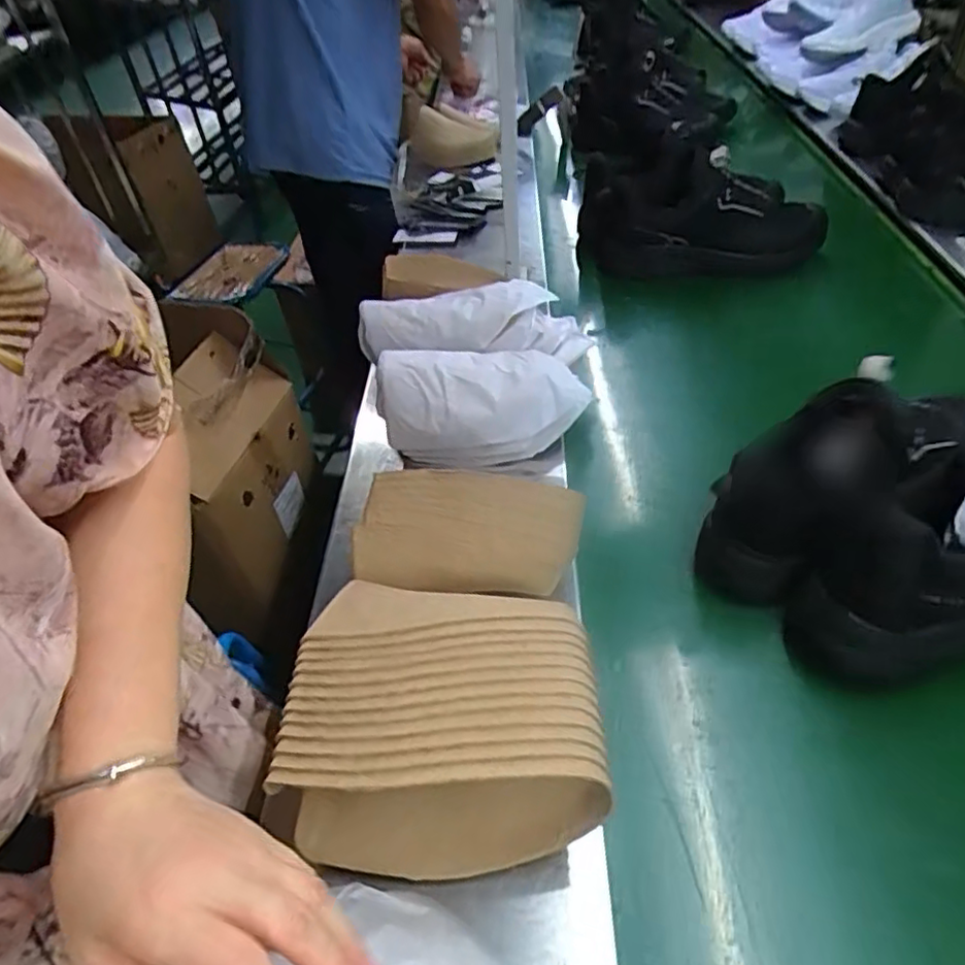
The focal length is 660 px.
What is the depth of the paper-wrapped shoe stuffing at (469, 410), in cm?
69.7
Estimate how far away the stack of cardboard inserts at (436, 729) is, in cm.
45.2
